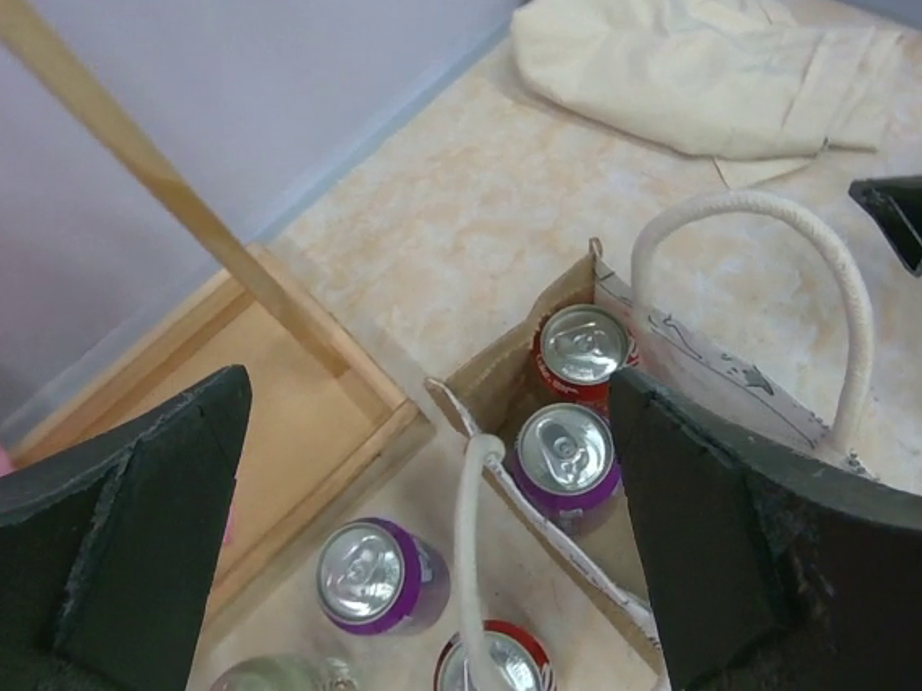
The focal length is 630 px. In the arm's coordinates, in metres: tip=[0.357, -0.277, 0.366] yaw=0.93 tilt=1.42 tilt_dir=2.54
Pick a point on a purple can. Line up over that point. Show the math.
Purple can: pixel (563, 463)
Where the gripper would land: (563, 581)
Gap right in the image ≈ 0.016 m
Gap up in the image ≈ 0.048 m
Image right, in the arm's axes = (cos(yaw), sin(yaw)) = (cos(0.93), sin(0.93)) = (0.598, 0.802)
Image up, in the arm's axes = (-sin(yaw), cos(yaw)) = (-0.802, 0.598)
Move = gap right × image right + gap up × image up = 0.016 × (0.598, 0.802) + 0.048 × (-0.802, 0.598) = (-0.029, 0.042) m
Goal = tip + move = (0.357, -0.277) + (-0.029, 0.042) = (0.328, -0.235) m
Distance to move = √((-0.029)² + 0.042²) = 0.051 m
Lined up to begin with (within 0.02 m)? 0.051 ≥ 0.02, so no
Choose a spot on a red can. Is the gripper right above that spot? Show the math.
Red can: pixel (584, 343)
Where the gripper would land: (563, 581)
Gap right in the image ≈ 0.036 m
Gap up in the image ≈ 0.121 m
Image right, in the arm's axes = (cos(yaw), sin(yaw)) = (cos(0.93), sin(0.93)) = (0.598, 0.802)
Image up, in the arm's axes = (-sin(yaw), cos(yaw)) = (-0.802, 0.598)
Move = gap right × image right + gap up × image up = 0.036 × (0.598, 0.802) + 0.121 × (-0.802, 0.598) = (-0.076, 0.101) m
Goal = tip + move = (0.357, -0.277) + (-0.076, 0.101) = (0.281, -0.176) m
Distance to move = √((-0.076)² + 0.101²) = 0.126 m
Lined up (within 0.02 m)? 0.126 ≥ 0.02, so no
